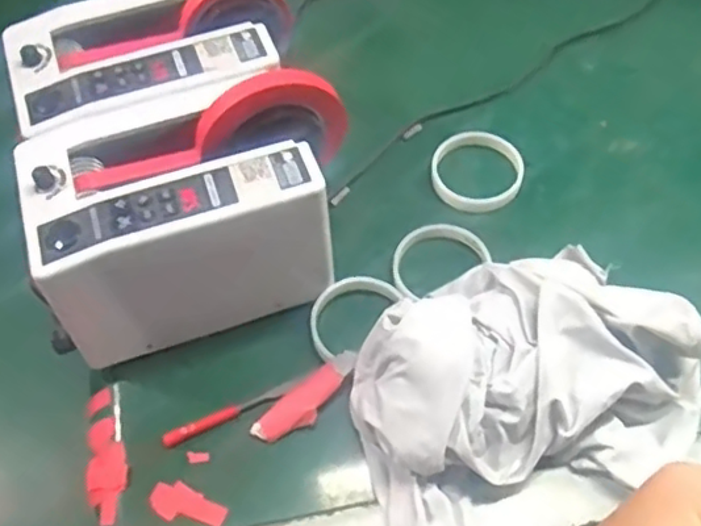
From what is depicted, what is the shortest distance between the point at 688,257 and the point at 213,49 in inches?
17.18

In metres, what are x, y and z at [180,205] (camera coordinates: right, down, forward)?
(-0.118, -0.040, 0.514)

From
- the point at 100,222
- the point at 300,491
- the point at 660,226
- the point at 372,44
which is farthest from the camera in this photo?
the point at 372,44

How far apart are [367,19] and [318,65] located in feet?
0.286

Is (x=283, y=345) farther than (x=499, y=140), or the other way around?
(x=499, y=140)

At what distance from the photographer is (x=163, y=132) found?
571mm

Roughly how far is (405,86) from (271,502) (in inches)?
17.66

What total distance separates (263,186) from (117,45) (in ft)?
0.677

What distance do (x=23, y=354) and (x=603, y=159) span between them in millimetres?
1559

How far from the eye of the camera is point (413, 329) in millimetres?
541

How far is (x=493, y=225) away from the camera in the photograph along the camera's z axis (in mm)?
672

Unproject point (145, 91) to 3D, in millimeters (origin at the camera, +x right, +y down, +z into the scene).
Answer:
(-160, -134, 579)

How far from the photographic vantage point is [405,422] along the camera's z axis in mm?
518

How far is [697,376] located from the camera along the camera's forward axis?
57.2 centimetres

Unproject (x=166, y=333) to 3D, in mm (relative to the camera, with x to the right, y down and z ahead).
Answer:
(-150, 57, 606)

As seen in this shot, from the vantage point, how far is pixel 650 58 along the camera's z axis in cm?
78.1

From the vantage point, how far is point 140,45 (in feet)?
2.036

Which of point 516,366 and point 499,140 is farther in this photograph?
point 499,140

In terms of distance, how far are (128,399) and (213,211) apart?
18.8 cm

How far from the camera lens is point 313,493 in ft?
1.844

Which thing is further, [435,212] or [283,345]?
[435,212]

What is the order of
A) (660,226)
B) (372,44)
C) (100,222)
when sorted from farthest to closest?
(372,44) > (660,226) > (100,222)

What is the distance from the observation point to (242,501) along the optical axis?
562 mm
